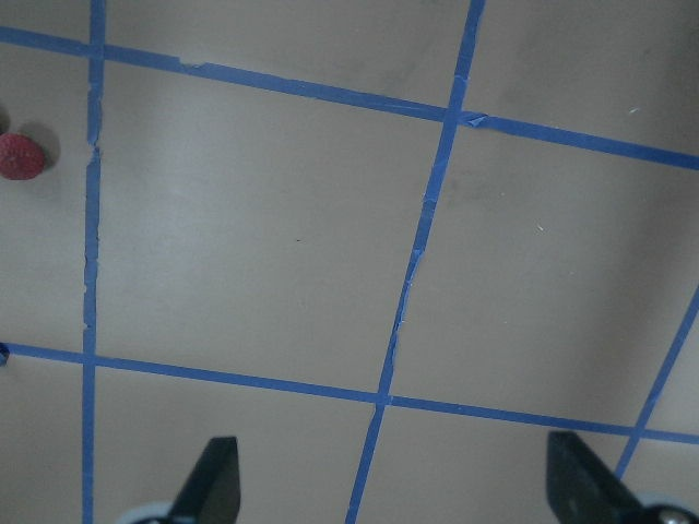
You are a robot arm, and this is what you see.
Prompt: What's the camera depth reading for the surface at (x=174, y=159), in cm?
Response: 35.9

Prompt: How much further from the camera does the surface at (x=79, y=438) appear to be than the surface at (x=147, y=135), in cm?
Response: 8.3

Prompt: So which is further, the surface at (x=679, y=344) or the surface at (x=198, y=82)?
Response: surface at (x=679, y=344)

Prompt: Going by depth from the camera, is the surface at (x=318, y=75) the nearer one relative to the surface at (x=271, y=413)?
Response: Yes.

